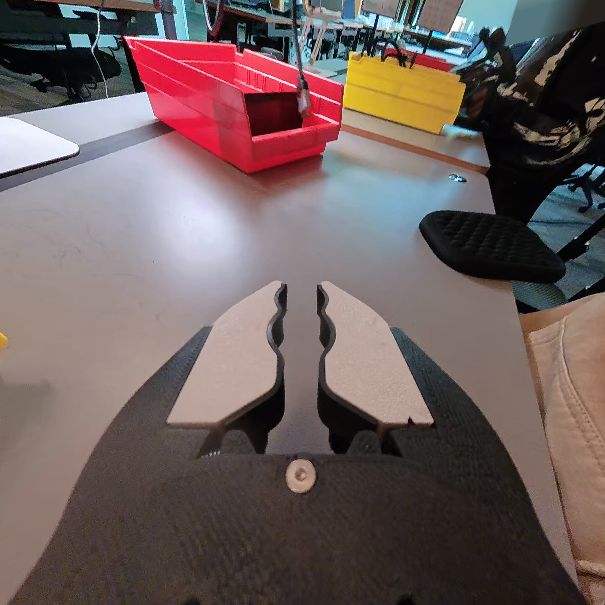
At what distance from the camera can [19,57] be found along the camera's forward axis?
145.0 cm

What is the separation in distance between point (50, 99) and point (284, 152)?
3157 mm

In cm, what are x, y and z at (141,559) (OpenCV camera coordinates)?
(-2.5, 4.0, 4.0)

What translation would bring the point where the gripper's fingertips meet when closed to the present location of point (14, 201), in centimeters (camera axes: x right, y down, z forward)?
(-30.4, -9.8, 12.3)

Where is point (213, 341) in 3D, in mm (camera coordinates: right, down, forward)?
(-31, 13, 87)

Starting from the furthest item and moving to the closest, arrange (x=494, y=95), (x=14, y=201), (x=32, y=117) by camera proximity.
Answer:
(x=494, y=95), (x=32, y=117), (x=14, y=201)

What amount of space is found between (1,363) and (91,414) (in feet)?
0.244

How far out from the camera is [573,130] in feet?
2.125

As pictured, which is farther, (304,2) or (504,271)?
(304,2)

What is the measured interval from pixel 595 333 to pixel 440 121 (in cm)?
62.4

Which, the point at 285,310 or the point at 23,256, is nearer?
the point at 285,310

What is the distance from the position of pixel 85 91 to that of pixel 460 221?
7.977ft

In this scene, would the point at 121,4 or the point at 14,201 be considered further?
the point at 121,4

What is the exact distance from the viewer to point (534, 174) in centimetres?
74.3

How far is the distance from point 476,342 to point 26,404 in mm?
341

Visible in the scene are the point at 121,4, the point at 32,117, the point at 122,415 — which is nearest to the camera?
the point at 122,415

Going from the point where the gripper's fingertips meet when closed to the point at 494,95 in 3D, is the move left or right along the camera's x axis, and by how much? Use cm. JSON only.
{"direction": "right", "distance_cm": 52.6}

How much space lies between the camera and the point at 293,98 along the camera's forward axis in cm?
43.4

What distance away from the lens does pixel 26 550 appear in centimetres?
11.7

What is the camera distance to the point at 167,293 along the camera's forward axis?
22.2 centimetres

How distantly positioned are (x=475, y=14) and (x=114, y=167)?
617.5 cm

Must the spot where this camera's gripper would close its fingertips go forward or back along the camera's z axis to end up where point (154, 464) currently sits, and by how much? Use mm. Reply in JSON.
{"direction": "back", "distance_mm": 89}

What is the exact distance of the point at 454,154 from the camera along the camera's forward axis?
0.570m

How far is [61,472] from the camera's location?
0.136 m

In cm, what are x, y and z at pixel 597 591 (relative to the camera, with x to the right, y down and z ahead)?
(15.7, 15.4, 13.5)

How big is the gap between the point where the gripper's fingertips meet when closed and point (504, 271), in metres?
0.289

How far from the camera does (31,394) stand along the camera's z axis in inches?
6.18
